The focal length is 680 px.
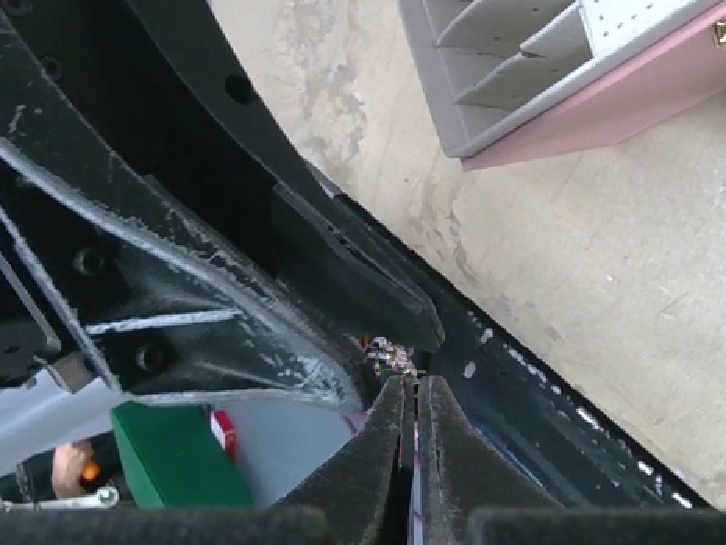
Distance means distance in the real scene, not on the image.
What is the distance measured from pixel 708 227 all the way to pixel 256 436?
1.933 feet

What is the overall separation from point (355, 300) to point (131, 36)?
3.28 inches

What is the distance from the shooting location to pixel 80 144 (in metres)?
0.15

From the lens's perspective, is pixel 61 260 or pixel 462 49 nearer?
pixel 61 260

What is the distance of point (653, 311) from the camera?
269 mm

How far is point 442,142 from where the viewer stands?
0.23m

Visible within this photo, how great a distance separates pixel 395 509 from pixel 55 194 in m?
0.11

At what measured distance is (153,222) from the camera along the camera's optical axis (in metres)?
0.15

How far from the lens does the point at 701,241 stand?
9.61 inches

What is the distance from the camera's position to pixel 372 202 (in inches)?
17.48

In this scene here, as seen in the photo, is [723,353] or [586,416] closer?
[723,353]

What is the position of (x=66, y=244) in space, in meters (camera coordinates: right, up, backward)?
(-0.070, 0.006, -0.168)

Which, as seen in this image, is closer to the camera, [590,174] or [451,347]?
[590,174]

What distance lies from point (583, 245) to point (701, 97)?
0.293ft

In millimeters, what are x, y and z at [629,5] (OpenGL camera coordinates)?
(64, 64, -160)

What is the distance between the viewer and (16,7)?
0.16 meters

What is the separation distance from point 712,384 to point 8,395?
367 millimetres

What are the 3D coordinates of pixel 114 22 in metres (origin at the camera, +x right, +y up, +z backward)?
(-0.059, 0.060, -0.172)

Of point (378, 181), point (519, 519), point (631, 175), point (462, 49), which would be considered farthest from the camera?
point (378, 181)

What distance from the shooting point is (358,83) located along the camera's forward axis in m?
0.43

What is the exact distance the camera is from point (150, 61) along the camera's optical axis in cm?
17.2

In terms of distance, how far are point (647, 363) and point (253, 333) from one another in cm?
19.1

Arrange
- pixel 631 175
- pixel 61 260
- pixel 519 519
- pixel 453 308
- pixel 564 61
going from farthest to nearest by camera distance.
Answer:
pixel 453 308, pixel 631 175, pixel 564 61, pixel 61 260, pixel 519 519
